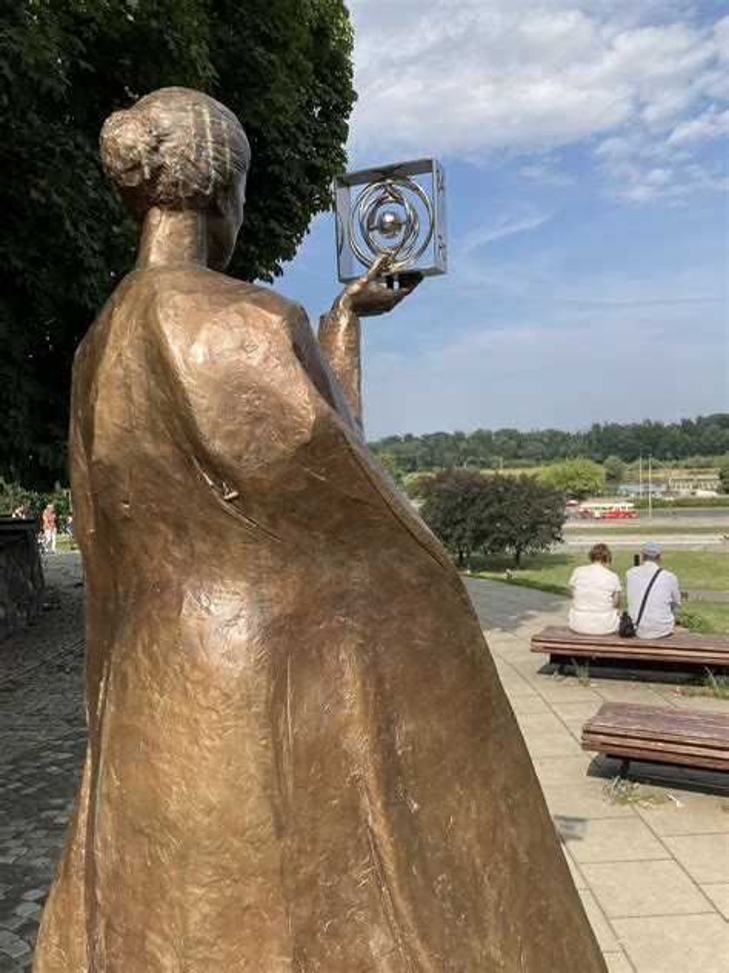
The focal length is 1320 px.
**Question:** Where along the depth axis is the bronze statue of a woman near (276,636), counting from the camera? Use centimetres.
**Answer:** 241.4cm

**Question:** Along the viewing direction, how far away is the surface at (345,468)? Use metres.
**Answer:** 2.426m

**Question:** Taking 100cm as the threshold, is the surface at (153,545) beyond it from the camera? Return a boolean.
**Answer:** true

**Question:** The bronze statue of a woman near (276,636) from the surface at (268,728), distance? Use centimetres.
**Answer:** 16.6cm

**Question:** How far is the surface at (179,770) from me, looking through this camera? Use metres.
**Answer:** 2.388m

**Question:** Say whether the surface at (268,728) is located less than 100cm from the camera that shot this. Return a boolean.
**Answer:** false

